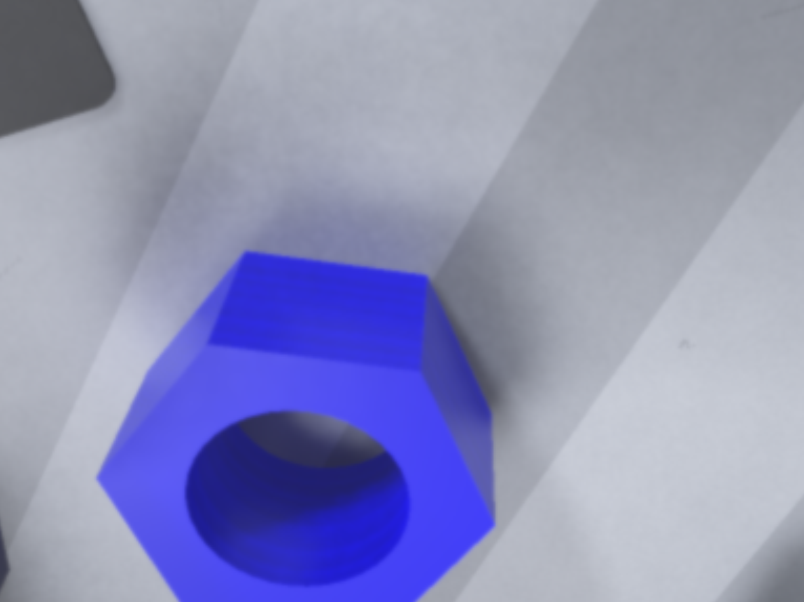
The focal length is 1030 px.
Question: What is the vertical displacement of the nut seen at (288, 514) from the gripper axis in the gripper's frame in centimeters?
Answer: Just 2.4 cm down.

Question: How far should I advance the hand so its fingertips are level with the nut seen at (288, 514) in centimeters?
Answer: Close to 2.0 cm.

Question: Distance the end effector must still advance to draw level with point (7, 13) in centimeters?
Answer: Point (7, 13) is 3.2 cm ahead.

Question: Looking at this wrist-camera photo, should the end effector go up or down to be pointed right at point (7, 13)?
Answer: Up from the camera's view.

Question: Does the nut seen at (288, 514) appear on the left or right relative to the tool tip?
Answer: Left for the nut seen at (288, 514).

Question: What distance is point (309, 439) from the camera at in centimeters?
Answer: I'd say 13.6 cm.

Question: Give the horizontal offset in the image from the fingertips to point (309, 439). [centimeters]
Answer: For point (309, 439): 1.6 cm to the left.

